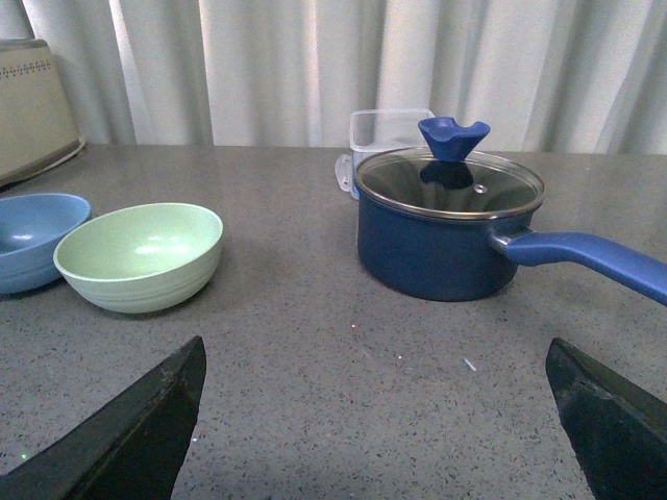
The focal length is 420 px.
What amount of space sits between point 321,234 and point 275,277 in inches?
3.81

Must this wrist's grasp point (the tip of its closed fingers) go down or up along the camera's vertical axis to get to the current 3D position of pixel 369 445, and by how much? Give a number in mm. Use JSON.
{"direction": "down", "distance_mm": 92}

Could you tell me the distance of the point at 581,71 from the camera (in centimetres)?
70.7

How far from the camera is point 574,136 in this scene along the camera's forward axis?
2.478 feet

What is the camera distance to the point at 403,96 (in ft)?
2.318

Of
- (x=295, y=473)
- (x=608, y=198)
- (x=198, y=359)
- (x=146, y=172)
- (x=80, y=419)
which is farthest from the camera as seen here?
(x=146, y=172)

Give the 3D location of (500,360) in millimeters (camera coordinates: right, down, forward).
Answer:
(124, 79, 307)

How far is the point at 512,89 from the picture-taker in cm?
70.0

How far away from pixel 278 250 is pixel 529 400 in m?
0.274

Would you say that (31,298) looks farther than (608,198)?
No

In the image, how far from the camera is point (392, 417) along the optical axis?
265mm

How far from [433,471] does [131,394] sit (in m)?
0.206

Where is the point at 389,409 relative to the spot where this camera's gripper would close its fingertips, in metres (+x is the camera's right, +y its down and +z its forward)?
(0.028, 0.078, 0.169)

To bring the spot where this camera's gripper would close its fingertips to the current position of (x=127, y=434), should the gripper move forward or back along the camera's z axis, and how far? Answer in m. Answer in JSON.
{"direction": "back", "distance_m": 0.032}

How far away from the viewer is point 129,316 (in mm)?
350

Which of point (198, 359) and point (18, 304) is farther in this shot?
point (18, 304)

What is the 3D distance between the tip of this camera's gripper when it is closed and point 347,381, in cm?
20.1

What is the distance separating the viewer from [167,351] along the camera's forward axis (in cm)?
31.5

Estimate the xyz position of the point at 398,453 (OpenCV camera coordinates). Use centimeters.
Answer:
(3.8, 11.7, 24.3)

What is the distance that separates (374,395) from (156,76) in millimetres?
696

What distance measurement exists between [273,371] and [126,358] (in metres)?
0.112

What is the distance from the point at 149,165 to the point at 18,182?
186 mm

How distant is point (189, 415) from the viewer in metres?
0.090

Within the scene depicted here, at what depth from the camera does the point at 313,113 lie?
2.457 ft

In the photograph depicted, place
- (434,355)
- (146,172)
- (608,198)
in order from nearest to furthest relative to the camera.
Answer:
(434,355) → (608,198) → (146,172)

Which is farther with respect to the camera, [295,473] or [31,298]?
[31,298]

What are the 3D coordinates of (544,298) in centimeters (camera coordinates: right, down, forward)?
(19.0, 3.9, 37.3)
